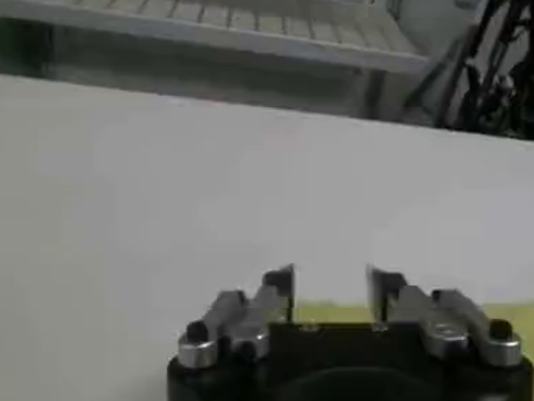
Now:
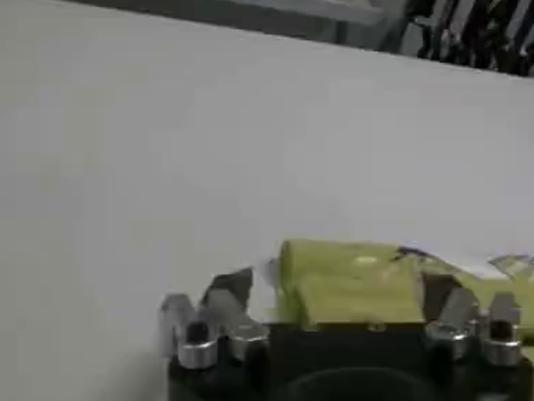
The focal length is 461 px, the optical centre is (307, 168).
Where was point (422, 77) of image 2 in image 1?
[494, 161]
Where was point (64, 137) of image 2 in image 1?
[70, 306]
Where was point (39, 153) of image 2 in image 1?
[35, 340]
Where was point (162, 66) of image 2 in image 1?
[193, 172]
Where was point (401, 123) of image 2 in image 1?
[483, 239]
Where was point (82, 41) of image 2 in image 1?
[101, 141]
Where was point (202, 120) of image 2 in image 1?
[243, 258]
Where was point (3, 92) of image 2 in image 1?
[0, 234]
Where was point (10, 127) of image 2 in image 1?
[2, 294]
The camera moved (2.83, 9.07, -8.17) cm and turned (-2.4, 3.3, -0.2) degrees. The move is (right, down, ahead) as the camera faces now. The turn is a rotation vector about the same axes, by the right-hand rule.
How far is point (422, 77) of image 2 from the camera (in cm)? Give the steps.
Match in image 1: (494, 161)
Lens distortion: small
With the camera's turn undone = (494, 161) rotated by (2.4, -3.3, 0.2) degrees = (464, 143)
Shift in y = 143 - 77 = 66 px
Pixels from centre = 143 - 168 = -25 px
Depth = (focal length * move down - pixels from centre * move ahead) / shift = (461 * 9.07 - (-25) * (-8.17)) / 66 = (4181.27 - 204.25) / 66 = 3977.02 / 66 = 60.3 cm
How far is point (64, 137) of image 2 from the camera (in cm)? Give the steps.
Match in image 1: (70, 306)
Lens distortion: small
With the camera's turn undone = (70, 306) rotated by (2.4, -3.3, 0.2) degrees = (38, 288)
Shift in y = 288 - 137 = 151 px
Pixels from centre = 288 - 168 = 120 px
Depth = (focal length * move down - pixels from centre * move ahead) / shift = (461 * 9.07 - 120 * (-8.17)) / 151 = (4181.27 - (-980.4)) / 151 = 5161.67 / 151 = 34.2 cm
